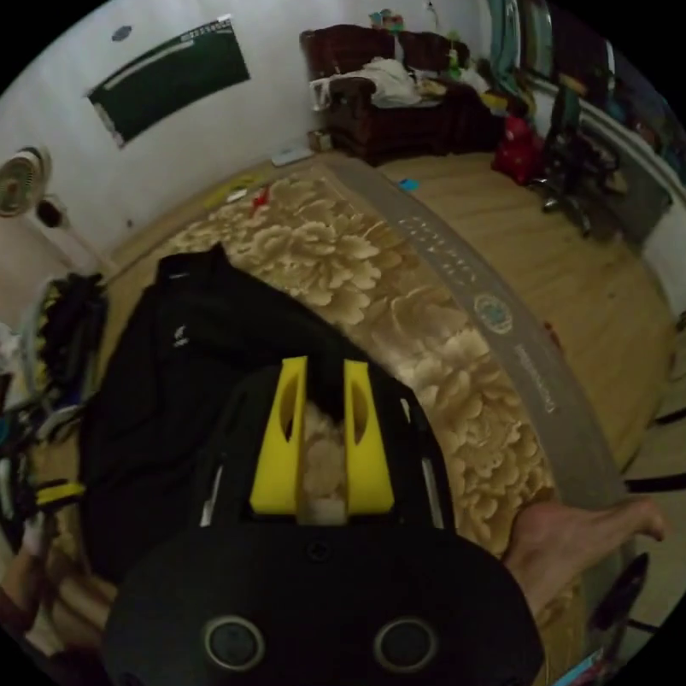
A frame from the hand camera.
Tell me the distance between the point at (147, 195) and the point at (190, 370).
A. 2315 mm
B. 1261 mm
=> A. 2315 mm
The point at (438, 340) is how far from the point at (151, 319)?
A. 560 mm
B. 55 mm
C. 259 mm
D. 120 mm
=> A. 560 mm
What's the z-distance of the point at (151, 319) from the camera?
A. 217 mm
B. 1568 mm
C. 420 mm
D. 811 mm
=> C. 420 mm
Which sits in front relative to the camera, the point at (332, 440) or the point at (147, 195)?
A. the point at (332, 440)
B. the point at (147, 195)
=> A. the point at (332, 440)
Distance between the point at (332, 440) and the point at (501, 442) please
A. 232 mm
B. 414 mm
C. 130 mm
=> A. 232 mm
